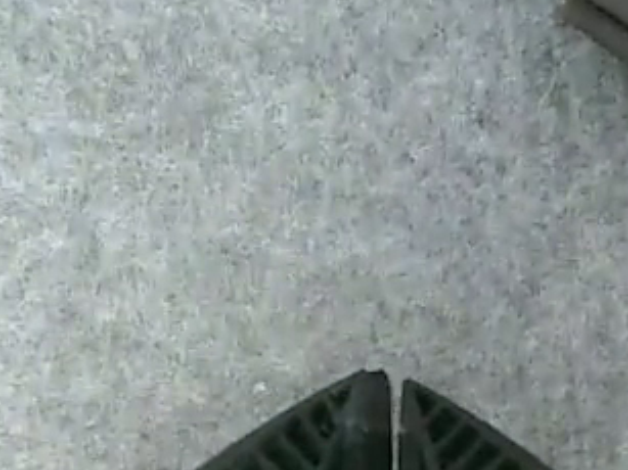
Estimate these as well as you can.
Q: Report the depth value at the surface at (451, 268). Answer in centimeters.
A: 23.0 centimeters
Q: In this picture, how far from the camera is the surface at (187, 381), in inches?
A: 9.6 inches
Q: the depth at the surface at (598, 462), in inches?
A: 9.3 inches
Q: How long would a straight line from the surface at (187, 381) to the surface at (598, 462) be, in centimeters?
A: 11.0 centimeters
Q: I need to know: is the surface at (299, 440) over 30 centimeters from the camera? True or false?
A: False
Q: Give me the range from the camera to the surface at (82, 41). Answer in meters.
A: 0.229 meters
